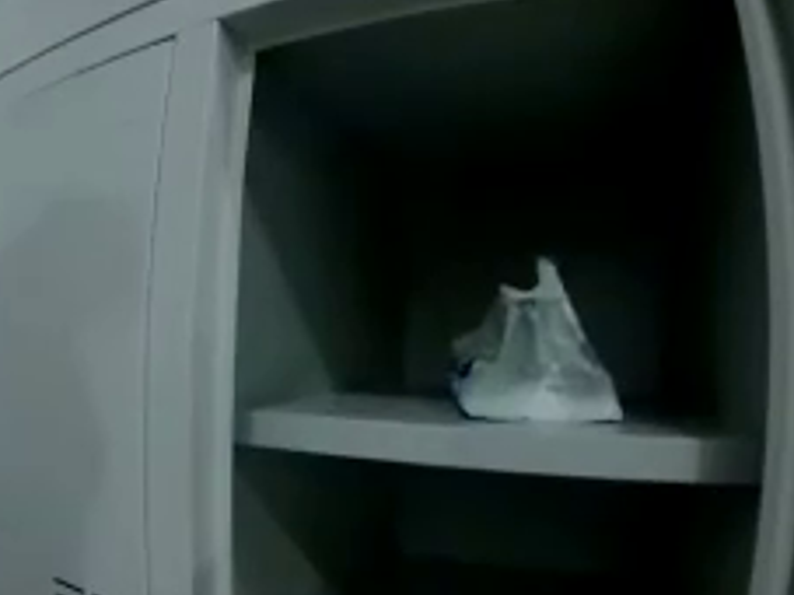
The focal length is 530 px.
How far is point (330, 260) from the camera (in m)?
0.435
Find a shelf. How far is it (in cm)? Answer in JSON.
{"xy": [491, 449], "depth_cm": 24.6}
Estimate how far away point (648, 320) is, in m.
0.523
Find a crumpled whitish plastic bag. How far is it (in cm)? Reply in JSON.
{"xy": [536, 355], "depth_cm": 28.3}
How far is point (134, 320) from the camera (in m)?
0.259
